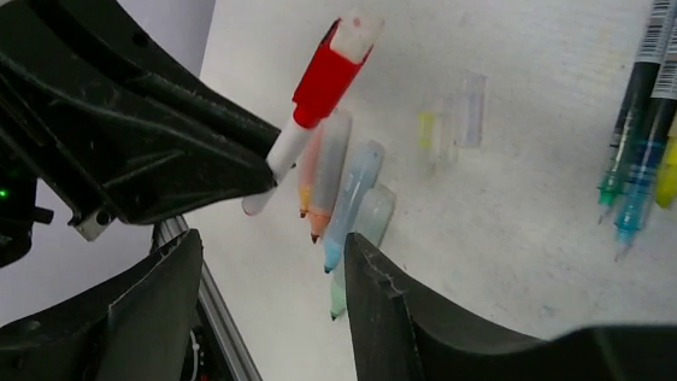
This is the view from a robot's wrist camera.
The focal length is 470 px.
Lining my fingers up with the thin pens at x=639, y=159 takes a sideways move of 14.0 cm to the right.
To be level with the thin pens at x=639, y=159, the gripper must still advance 4.3 cm.
